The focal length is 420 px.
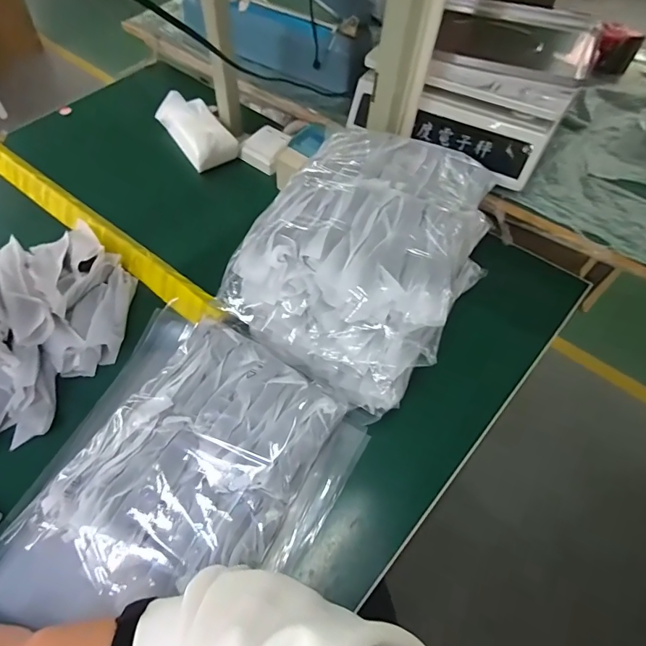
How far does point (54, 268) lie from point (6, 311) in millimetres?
80

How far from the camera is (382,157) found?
51.1cm

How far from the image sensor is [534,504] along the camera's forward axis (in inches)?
49.50

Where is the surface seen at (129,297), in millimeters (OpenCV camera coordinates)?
(-282, -37, 581)

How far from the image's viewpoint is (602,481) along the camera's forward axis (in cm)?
116.0

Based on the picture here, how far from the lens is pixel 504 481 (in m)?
1.350

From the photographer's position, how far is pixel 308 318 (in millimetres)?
476

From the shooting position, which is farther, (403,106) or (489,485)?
(489,485)

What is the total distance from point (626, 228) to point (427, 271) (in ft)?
1.291

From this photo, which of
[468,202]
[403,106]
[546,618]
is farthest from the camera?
[546,618]

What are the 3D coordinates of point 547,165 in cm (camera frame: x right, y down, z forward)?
(33.7, -23.9, 69.5)

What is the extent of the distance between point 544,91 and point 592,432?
3.281ft

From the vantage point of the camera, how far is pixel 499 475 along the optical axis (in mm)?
1365

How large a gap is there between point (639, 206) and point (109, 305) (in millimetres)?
756

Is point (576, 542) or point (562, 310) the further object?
point (576, 542)

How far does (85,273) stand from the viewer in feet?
1.793

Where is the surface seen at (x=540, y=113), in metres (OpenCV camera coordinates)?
(0.275, -0.268, 0.586)

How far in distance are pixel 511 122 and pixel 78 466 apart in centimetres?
68.5

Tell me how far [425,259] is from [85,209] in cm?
55.6

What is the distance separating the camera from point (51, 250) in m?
0.551

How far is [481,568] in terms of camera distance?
1263 mm

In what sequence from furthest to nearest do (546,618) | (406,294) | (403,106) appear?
(546,618), (403,106), (406,294)

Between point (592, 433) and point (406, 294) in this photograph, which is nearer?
point (406, 294)
